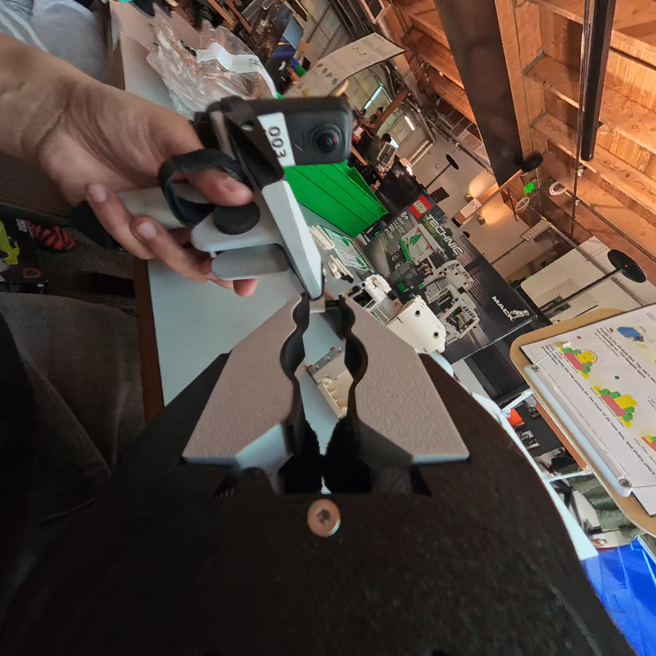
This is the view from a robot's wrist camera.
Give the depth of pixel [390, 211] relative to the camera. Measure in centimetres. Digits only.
183.1
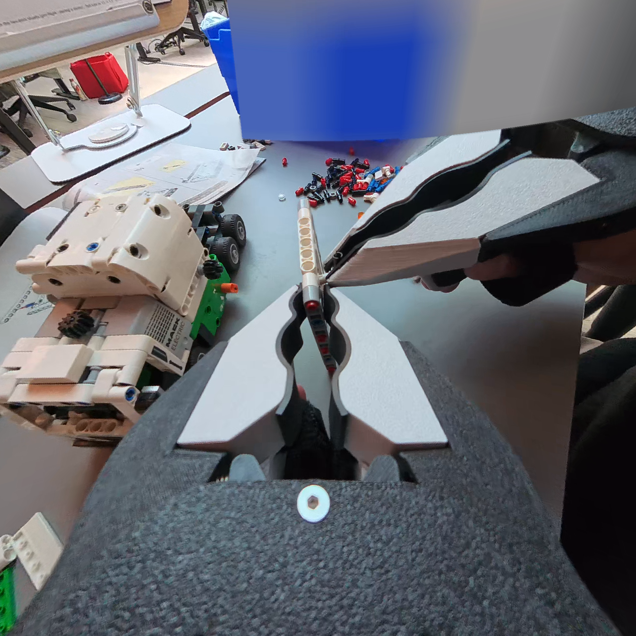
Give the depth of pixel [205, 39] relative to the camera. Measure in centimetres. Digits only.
363.7
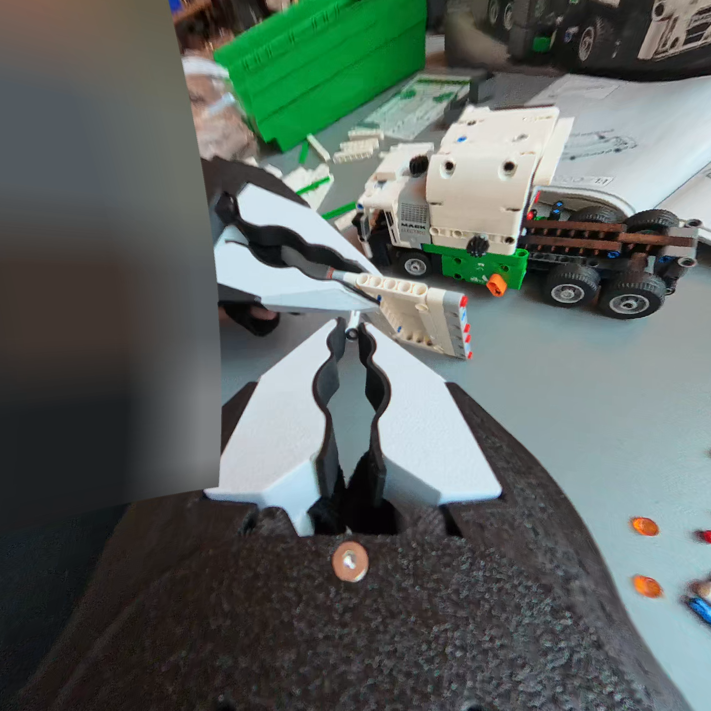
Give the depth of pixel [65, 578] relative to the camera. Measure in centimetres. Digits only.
18.7
